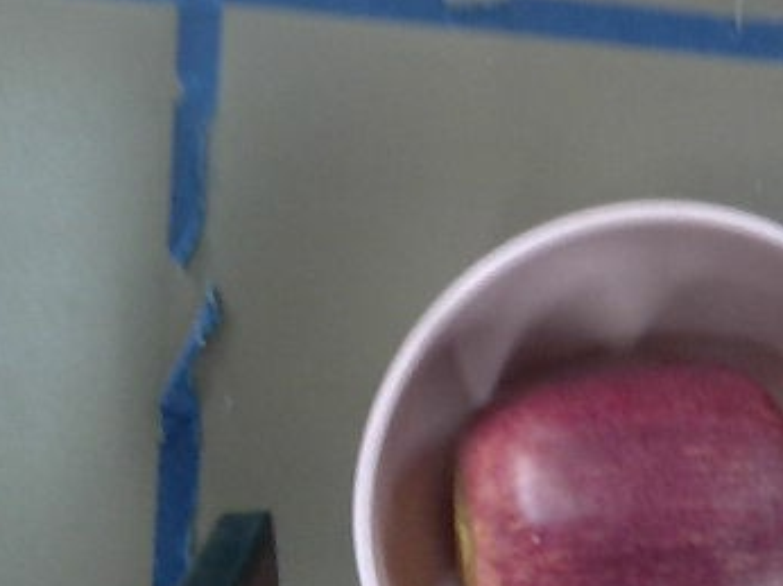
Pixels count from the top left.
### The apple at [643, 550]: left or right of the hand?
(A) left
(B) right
B

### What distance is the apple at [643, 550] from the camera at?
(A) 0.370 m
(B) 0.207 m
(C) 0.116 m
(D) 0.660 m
B

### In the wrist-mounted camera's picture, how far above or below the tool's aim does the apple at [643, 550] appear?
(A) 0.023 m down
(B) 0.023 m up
A

